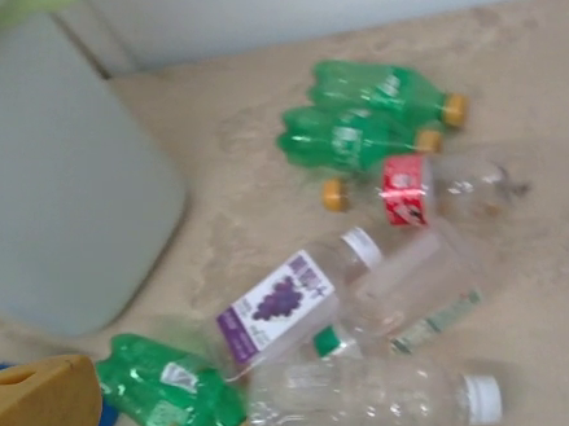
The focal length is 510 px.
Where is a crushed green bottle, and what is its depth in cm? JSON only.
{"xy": [394, 89], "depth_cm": 49.2}
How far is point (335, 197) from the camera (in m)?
0.448
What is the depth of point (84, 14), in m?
0.717
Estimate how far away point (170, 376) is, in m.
0.393
